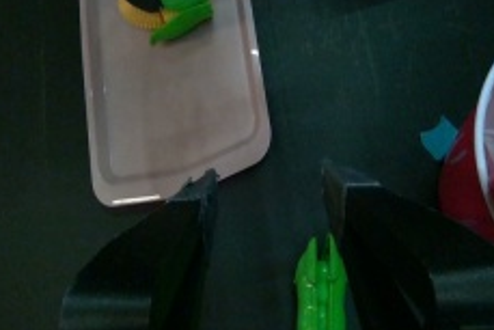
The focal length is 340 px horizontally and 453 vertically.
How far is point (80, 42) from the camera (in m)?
0.34
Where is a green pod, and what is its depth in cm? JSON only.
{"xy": [320, 281], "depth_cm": 25.0}
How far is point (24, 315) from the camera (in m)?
0.29
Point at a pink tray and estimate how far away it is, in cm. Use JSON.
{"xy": [158, 117], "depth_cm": 31.2}
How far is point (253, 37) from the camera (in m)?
0.31
